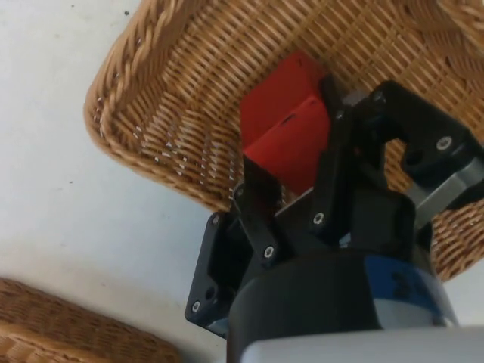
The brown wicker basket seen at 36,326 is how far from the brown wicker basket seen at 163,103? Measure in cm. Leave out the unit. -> 27.2
